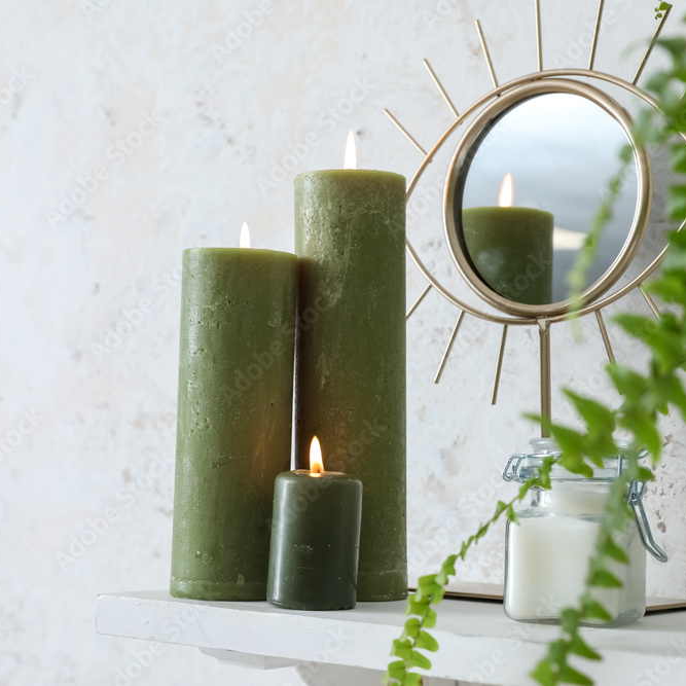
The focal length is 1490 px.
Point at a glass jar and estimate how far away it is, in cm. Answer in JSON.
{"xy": [572, 541], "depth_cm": 79.8}
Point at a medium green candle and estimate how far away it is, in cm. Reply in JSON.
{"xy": [356, 353], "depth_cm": 87.5}
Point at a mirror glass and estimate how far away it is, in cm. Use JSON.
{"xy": [542, 195], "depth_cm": 93.9}
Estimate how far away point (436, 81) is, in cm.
102.8
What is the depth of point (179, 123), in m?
1.208
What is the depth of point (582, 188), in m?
0.925
